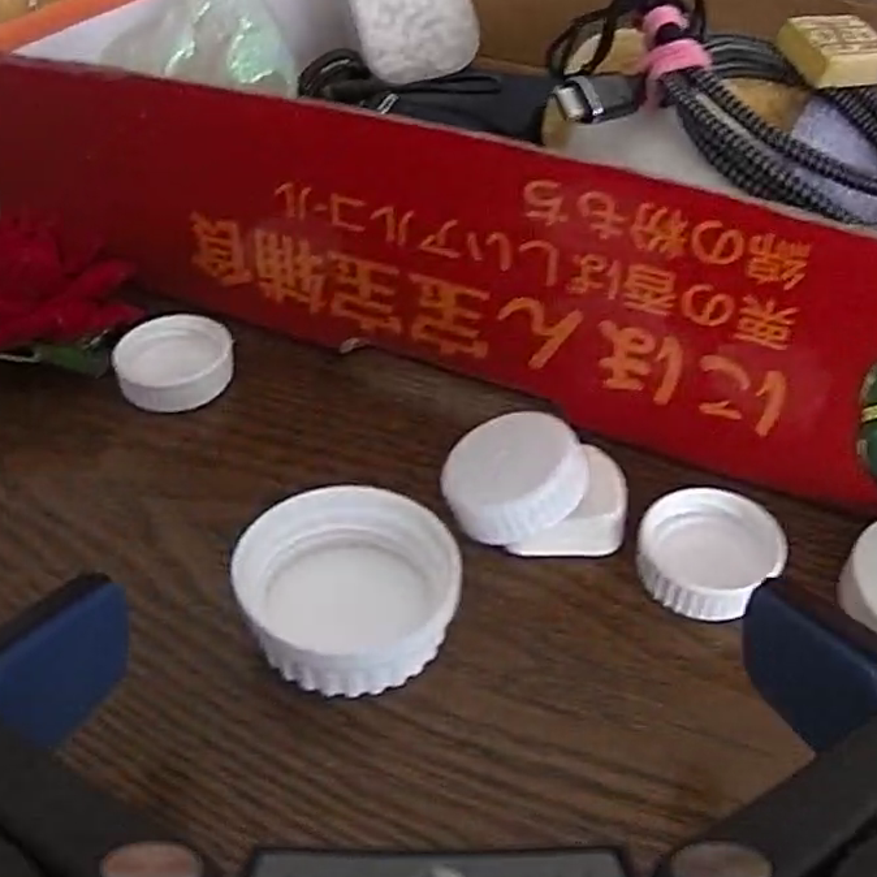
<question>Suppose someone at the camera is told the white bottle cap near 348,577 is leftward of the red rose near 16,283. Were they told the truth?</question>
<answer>no</answer>
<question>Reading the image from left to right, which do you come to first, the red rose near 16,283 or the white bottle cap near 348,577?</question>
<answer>the red rose</answer>
